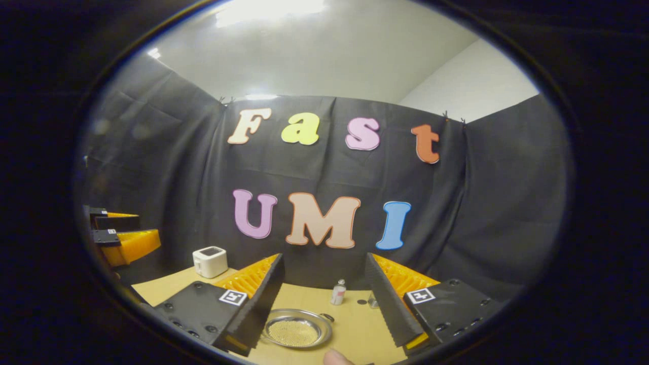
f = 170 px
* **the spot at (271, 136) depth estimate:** 0.898 m
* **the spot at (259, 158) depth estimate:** 0.875 m
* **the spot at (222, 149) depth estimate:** 0.882 m
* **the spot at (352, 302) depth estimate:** 0.644 m
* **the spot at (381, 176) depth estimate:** 0.823 m
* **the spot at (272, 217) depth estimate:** 0.833 m
